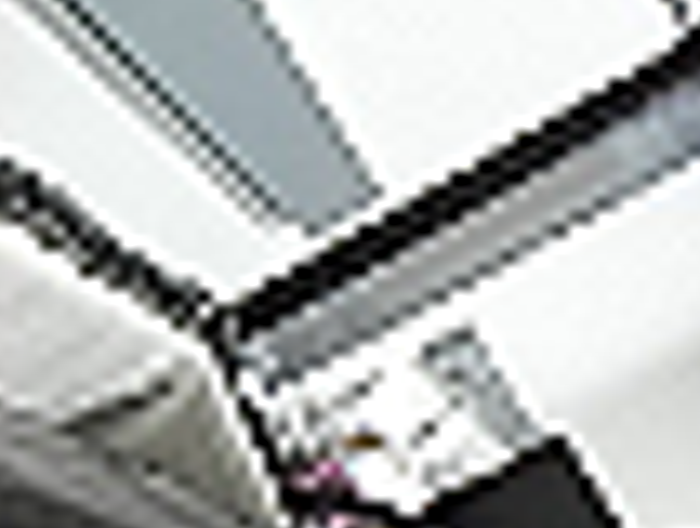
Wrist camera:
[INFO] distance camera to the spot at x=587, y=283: 2900 millimeters
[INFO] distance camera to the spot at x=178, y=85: 1091 millimeters
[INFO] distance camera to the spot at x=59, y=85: 1085 millimeters
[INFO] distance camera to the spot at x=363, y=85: 1323 millimeters
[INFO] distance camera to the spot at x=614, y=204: 2376 millimeters
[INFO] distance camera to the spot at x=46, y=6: 930 millimeters
